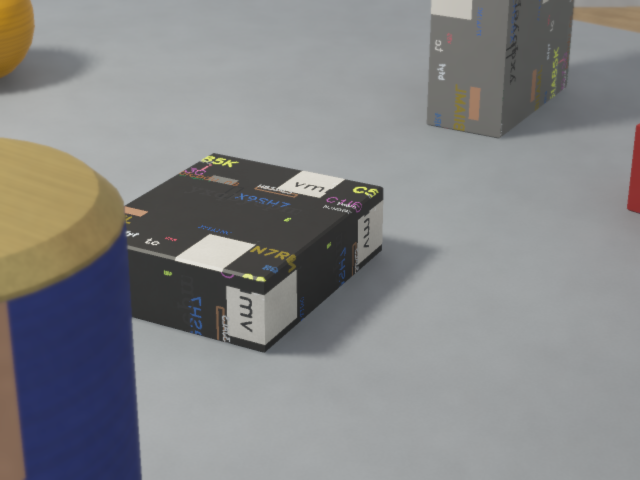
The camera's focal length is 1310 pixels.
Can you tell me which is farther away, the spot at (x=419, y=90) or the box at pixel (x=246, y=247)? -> The spot at (x=419, y=90).
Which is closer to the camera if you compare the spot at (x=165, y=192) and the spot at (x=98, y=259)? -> The spot at (x=98, y=259).
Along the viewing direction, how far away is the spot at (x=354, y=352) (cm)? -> Approx. 41.2 cm.
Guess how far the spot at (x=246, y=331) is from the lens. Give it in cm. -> Approx. 41.1 cm.
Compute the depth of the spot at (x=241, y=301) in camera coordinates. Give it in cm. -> Approx. 40.7 cm.
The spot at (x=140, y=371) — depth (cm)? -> Approx. 40.1 cm.
